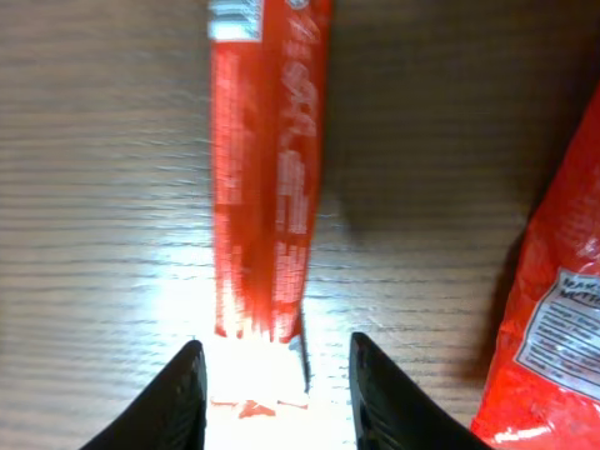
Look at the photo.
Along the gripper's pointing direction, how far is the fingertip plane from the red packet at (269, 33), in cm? Approx. 3.9 cm.
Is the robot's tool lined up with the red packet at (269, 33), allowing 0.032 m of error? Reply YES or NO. NO.
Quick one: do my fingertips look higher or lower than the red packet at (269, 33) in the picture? Lower.
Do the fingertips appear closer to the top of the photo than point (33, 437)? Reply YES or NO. YES.
